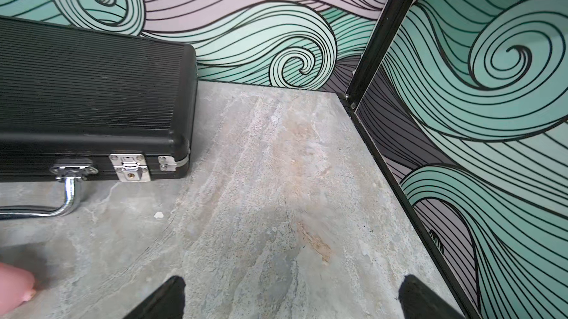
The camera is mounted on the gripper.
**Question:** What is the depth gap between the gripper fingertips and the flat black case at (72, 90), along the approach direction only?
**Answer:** About 16.3 centimetres

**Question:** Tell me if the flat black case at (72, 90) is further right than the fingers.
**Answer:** No

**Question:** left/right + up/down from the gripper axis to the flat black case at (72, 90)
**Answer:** Left 21.9 centimetres, up 5.2 centimetres

